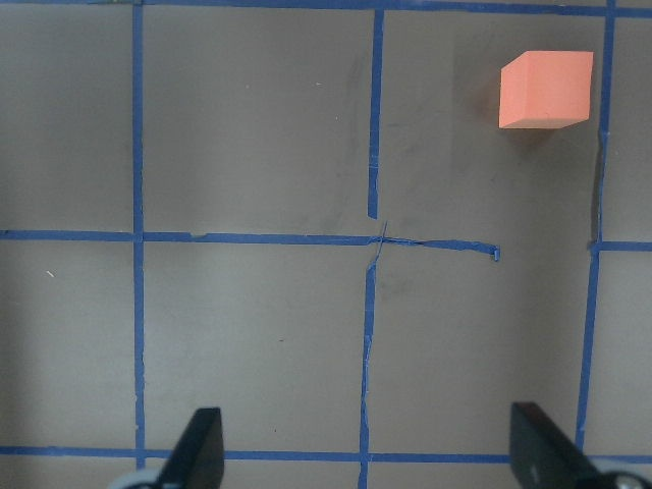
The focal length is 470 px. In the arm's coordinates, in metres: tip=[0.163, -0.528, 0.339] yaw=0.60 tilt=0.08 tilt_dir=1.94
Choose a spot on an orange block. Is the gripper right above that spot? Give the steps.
Orange block: pixel (544, 84)
Where the gripper would land: (336, 291)
Offset right in the image ~ 0.189 m
Offset up in the image ~ 0.193 m
Image right, in the arm's axes = (cos(yaw), sin(yaw)) = (cos(0.60), sin(0.60)) = (0.825, 0.565)
Image up, in the arm's axes = (-sin(yaw), cos(yaw)) = (-0.565, 0.825)
Move = offset right * image right + offset up * image up = 0.189 * (0.825, 0.565) + 0.193 * (-0.565, 0.825) = (0.047, 0.266) m
Target = tip + move = (0.163, -0.528) + (0.047, 0.266) = (0.210, -0.262) m
Distance to move = sqrt(0.047**2 + 0.266**2) = 0.270 m
Lined up (within 0.02 m)? 0.270 >= 0.02, so no
